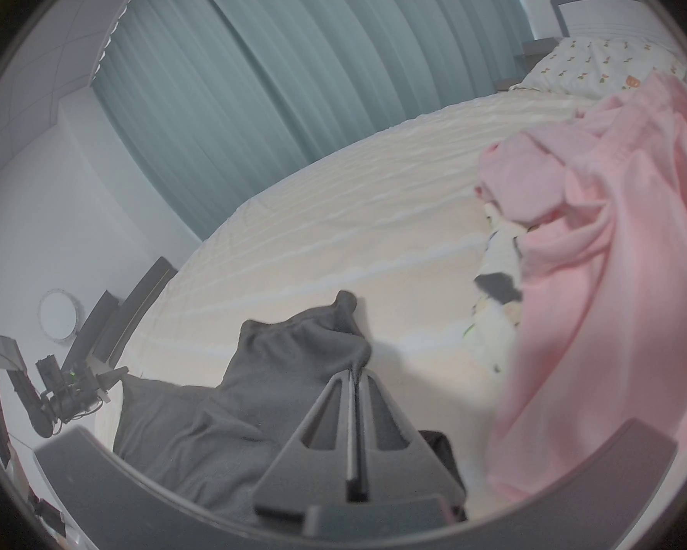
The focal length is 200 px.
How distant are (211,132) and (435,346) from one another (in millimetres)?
1857

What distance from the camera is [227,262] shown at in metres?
0.45

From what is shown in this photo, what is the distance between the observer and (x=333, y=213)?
12.56 inches

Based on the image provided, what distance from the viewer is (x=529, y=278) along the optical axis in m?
0.07

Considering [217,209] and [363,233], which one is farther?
[217,209]

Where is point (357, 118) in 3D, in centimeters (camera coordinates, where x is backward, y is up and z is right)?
(-97.8, 91.1, 7.3)

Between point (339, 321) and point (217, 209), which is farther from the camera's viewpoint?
point (217, 209)

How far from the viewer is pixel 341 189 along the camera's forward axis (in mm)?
391

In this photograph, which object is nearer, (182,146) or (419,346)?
(419,346)

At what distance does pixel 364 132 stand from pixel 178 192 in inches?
74.18

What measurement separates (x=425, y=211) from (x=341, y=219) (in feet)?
0.42

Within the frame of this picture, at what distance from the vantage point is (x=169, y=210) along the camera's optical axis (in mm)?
1729

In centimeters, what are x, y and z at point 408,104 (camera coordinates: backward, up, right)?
(-86.4, 94.6, 35.8)

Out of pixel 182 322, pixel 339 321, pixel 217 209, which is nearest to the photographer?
pixel 339 321

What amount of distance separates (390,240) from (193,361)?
0.30 meters

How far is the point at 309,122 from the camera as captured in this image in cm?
103.7

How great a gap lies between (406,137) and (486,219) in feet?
1.56

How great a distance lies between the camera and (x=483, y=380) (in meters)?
0.08

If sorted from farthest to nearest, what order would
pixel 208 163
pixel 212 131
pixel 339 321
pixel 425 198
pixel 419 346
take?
pixel 208 163, pixel 212 131, pixel 425 198, pixel 339 321, pixel 419 346

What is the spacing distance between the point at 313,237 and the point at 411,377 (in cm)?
23.4

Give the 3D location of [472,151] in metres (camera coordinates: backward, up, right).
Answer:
(-0.247, 0.193, 0.202)

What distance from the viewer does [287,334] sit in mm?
155

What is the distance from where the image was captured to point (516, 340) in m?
0.07
